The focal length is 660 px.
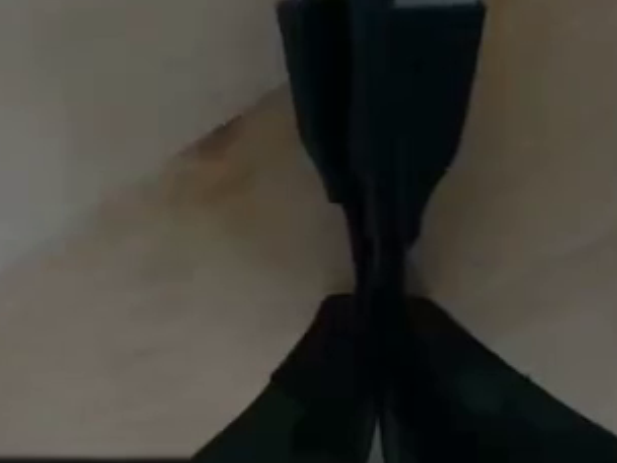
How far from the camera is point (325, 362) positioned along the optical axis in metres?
0.079

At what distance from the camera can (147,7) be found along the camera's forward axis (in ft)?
0.338

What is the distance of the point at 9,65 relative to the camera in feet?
0.356

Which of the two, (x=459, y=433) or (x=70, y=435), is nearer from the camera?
(x=459, y=433)

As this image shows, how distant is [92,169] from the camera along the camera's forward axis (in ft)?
0.379

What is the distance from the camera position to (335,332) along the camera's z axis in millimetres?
89

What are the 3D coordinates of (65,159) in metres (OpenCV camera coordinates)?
(-0.042, -0.013, 0.115)

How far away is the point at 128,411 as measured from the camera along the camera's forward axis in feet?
0.462

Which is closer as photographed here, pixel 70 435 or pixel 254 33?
pixel 254 33

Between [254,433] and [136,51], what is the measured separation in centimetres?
6.9

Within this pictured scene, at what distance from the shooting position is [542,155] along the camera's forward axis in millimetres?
107

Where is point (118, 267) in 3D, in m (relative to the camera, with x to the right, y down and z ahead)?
(-0.036, 0.007, 0.125)

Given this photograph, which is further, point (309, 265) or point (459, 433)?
point (309, 265)

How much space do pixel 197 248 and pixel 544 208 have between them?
0.203 ft

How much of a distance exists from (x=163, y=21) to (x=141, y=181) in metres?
0.028

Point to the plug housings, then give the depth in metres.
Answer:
(427, 90), 0.095 metres

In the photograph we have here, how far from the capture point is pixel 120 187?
0.383 feet

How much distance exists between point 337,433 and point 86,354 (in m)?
0.087

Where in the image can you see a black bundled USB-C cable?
(386, 70)
